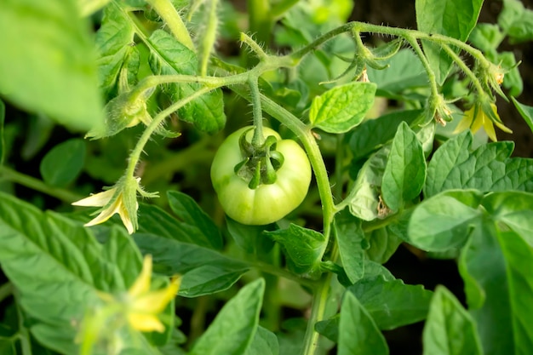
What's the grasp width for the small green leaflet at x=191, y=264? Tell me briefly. My estimate is 2.2 cm.
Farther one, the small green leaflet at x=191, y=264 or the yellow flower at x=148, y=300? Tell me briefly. Probably the small green leaflet.
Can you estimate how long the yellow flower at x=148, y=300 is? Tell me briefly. It's 2.3 cm long.
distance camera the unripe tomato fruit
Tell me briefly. About 36.5 cm.
